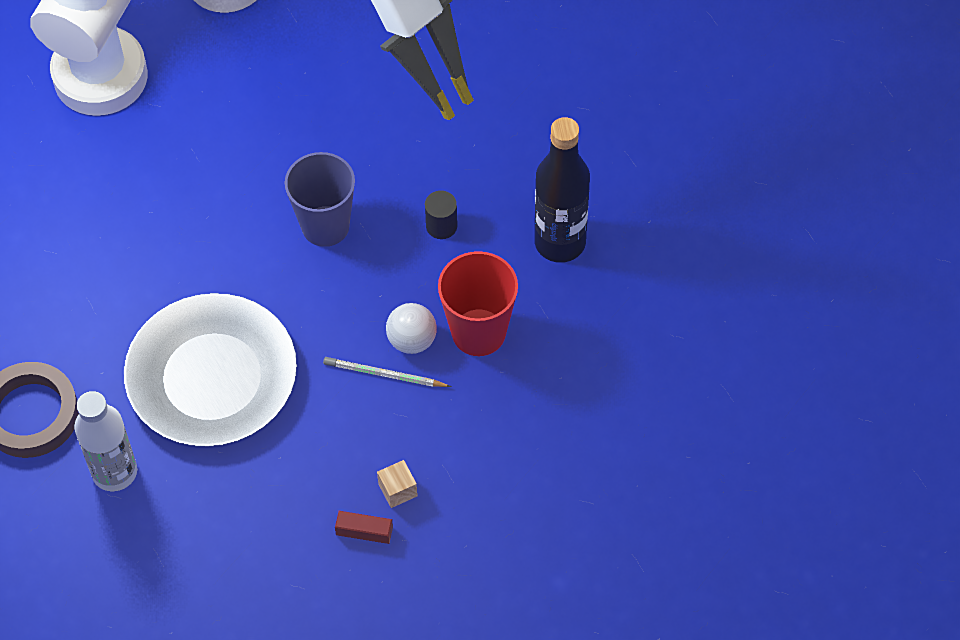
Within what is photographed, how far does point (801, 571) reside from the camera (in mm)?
2446

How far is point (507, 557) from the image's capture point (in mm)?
2457

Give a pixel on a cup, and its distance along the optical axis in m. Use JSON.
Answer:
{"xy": [478, 300], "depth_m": 2.587}

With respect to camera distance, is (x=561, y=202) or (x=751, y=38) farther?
(x=751, y=38)

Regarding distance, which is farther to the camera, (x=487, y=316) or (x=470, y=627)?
(x=487, y=316)

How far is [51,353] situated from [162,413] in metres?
0.16

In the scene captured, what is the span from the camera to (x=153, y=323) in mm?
2576

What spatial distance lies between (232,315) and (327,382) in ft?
0.44

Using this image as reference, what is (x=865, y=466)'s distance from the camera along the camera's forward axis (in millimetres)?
2506

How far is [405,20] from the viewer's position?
2407mm

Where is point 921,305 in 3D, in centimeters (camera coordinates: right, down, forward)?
(50.2, -1.6, 260.3)

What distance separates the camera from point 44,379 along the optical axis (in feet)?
8.36

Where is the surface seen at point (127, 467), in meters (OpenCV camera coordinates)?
(-0.381, 0.159, 2.472)

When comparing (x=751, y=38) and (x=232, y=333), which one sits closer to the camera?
(x=232, y=333)

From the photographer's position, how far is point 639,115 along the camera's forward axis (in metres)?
2.73

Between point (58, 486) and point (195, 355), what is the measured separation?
213mm

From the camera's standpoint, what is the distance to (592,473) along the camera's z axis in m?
2.50

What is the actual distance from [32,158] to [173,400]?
0.38 m
